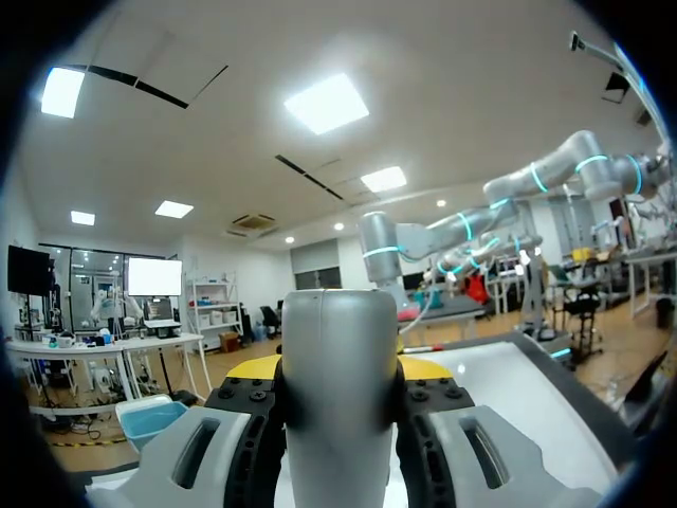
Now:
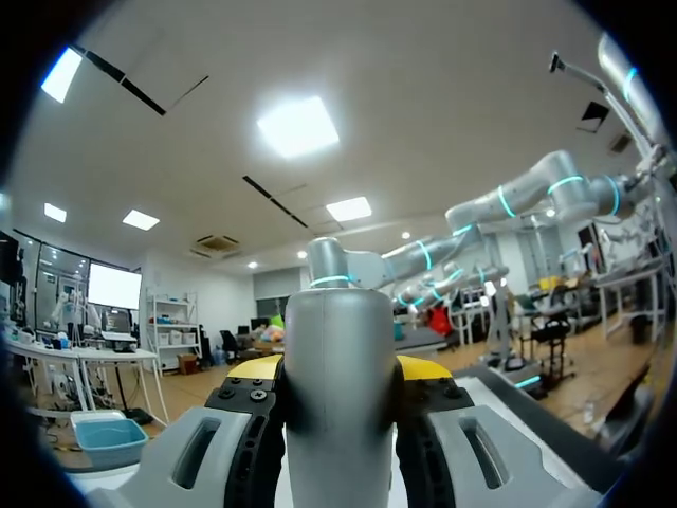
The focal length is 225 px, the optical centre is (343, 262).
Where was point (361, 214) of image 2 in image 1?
[396, 183]
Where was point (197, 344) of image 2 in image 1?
[238, 322]
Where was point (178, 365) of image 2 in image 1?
[219, 344]
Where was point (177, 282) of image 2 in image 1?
[215, 263]
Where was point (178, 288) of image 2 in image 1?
[216, 269]
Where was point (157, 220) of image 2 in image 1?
[190, 207]
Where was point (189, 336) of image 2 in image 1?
[230, 314]
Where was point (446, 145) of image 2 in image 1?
[475, 113]
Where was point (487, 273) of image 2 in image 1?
[521, 242]
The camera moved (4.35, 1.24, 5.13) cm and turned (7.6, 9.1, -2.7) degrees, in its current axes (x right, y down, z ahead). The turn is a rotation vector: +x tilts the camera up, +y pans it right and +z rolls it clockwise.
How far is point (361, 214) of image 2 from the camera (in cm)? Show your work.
Same point in image 1: (396, 183)
Lens distortion: small
Without the rotation = (396, 183) rotated by (-7.6, -9.1, 2.7) degrees = (361, 218)
Parallax in y = 218 - 214 = 4 px, too small to triangulate
Estimated depth: about 366.9 cm
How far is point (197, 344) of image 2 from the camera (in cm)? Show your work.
Same point in image 1: (238, 322)
Lens distortion: too large to triangulate
Estimated depth: about 382.8 cm
